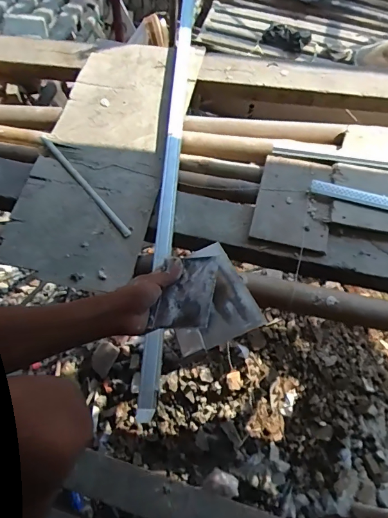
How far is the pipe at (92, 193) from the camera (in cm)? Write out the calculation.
Endpoints: (41, 137), (129, 236)
Physical size: about 32.2 cm
Size in the image = sqrt((129 - 41)^2 + (236 - 137)^2) = 132 px
Focal length: about 390 px
Distance = focal length * physical size / size in the image = 390 * 32.2 / 132 = 95.1 cm
